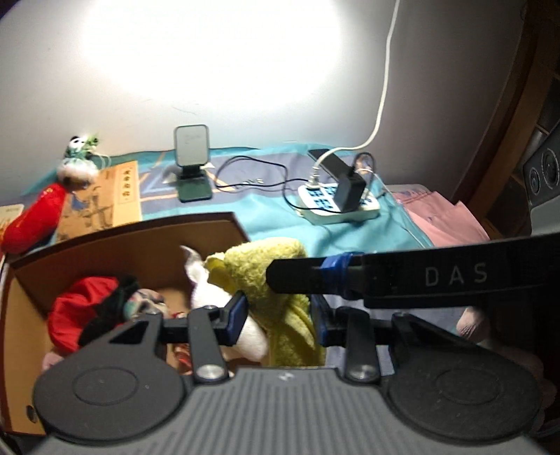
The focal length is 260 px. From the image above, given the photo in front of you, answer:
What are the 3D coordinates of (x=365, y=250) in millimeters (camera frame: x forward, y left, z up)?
(464, -142, -32)

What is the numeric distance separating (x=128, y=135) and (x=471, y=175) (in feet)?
5.334

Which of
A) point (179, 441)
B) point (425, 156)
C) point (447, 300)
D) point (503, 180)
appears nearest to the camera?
point (179, 441)

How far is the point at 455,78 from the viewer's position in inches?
28.63

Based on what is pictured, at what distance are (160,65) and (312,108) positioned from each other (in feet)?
1.324

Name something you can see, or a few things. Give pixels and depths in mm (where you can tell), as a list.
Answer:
- white cloth (207, 294): 291 mm
- yellow cloth (253, 271): 146 mm
- phone stand (193, 168)
- power strip (334, 209): 488 mm
- red cloth (75, 315): 203 mm
- open brown box (116, 245): 265 mm

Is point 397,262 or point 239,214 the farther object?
point 239,214

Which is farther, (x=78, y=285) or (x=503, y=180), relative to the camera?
(x=503, y=180)

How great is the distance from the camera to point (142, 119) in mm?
476

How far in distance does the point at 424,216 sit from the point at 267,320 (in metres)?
0.771

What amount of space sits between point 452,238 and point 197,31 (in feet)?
2.721

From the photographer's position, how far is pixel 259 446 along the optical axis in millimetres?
36

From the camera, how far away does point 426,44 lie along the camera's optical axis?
58.8 centimetres

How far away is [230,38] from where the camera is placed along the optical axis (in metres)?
0.434

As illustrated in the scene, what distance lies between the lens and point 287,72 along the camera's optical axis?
0.545m

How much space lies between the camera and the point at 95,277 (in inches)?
10.16

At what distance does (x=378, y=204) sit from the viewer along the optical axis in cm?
53.3

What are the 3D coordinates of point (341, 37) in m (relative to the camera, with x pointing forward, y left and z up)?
(0.516, -0.134, 0.493)
